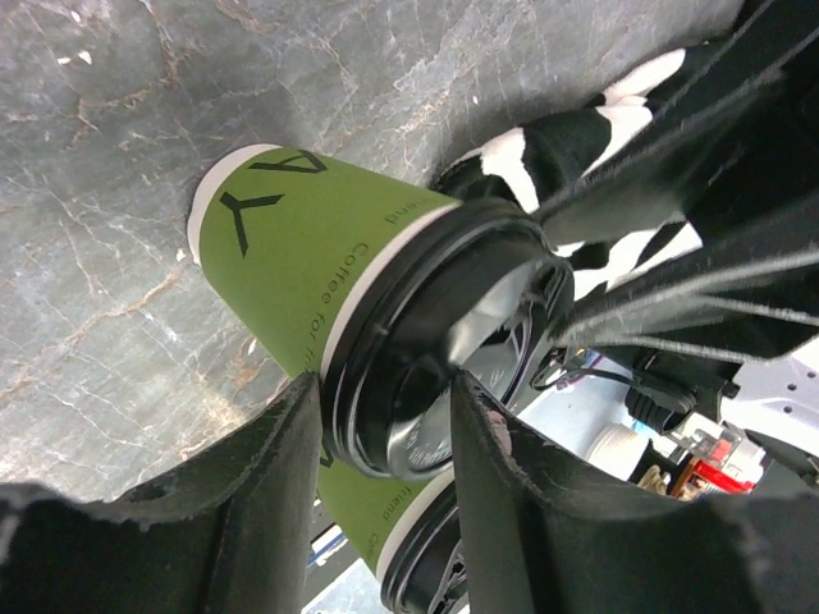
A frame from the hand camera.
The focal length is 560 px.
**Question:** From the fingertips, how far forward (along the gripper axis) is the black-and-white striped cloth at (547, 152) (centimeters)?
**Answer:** 16.9 centimeters more.

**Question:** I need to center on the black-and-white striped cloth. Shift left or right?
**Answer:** I'm going with right.

